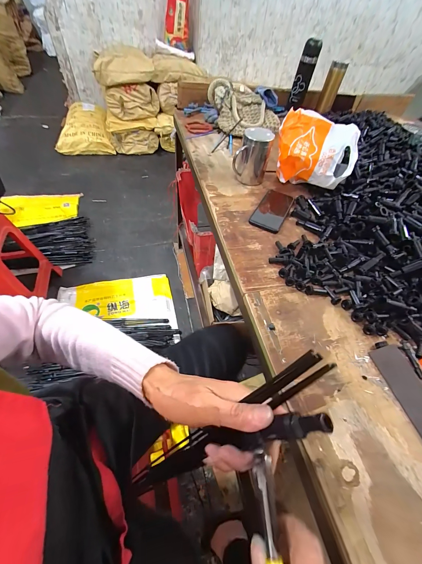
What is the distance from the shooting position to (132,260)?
54.56 inches

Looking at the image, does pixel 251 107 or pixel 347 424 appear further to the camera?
pixel 251 107

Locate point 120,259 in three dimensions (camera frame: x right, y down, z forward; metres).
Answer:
(-0.528, -0.132, 1.372)

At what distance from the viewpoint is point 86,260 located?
4.368ft

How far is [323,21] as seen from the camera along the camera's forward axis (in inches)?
73.23

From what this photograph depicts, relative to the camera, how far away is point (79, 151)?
6.288ft

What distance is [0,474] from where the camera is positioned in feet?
0.537

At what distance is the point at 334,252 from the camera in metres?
0.499

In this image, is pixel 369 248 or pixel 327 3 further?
pixel 327 3

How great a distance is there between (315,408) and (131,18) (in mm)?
2888

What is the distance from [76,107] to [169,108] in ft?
2.706

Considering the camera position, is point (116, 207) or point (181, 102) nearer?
point (181, 102)

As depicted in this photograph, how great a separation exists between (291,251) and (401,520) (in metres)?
0.410

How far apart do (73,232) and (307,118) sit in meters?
1.337

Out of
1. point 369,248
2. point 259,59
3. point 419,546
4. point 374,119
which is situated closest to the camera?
point 419,546

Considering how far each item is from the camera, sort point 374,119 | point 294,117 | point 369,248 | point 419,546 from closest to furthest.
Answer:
point 419,546
point 369,248
point 294,117
point 374,119

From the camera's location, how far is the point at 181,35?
190.9cm

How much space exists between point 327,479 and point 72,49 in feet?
8.673

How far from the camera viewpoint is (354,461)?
296 millimetres

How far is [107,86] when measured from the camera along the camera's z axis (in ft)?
5.627

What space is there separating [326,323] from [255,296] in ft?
0.426

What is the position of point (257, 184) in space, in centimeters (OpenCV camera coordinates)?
(13.3, -27.7, 66.9)

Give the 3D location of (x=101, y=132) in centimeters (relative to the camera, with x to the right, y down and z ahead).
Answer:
(-89.2, -121.8, 191.3)
